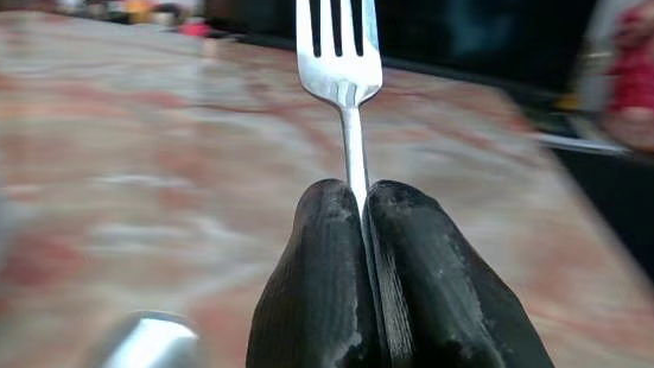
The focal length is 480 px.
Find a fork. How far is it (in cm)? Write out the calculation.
Pixel: (343, 80)
Edges: (302, 82), (381, 73)
Span in the image = sqrt((381 - 302)^2 + (82 - 73)^2) = 80 px
Actual span ≈ 2.1 cm
Distance from the camera = focal length * actual span / span in the image = 480 * 2.1 / 80 = 12.6 cm
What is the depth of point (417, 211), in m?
0.076
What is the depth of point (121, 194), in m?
0.319
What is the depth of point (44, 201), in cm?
30.0
